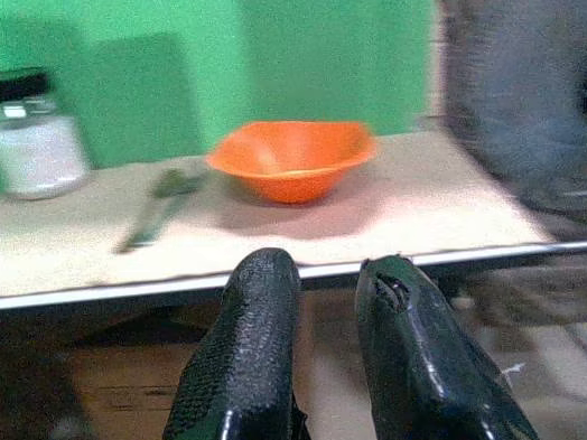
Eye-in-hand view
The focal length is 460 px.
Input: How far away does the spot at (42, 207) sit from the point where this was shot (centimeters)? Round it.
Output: 57 centimeters
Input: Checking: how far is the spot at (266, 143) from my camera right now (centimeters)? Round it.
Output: 58 centimeters
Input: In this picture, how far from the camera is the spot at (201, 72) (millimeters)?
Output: 633 millimeters
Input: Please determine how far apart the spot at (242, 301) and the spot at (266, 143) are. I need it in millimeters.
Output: 518 millimeters
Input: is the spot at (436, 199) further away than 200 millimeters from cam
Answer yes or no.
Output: yes
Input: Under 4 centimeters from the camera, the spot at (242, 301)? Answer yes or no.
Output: no
